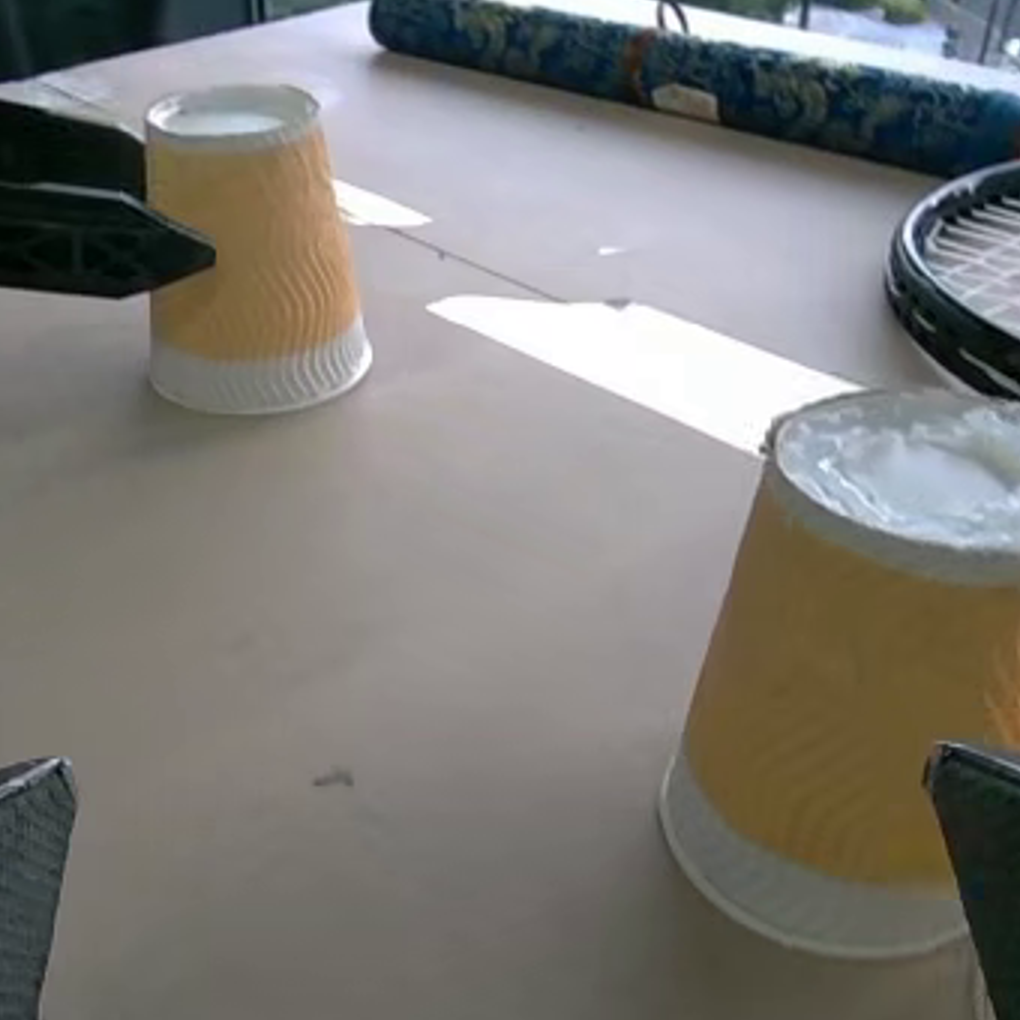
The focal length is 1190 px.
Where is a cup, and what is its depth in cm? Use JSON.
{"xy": [250, 337], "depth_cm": 34.5}
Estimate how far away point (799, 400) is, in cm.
35.6
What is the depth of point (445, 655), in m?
0.28
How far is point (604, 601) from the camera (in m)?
0.29
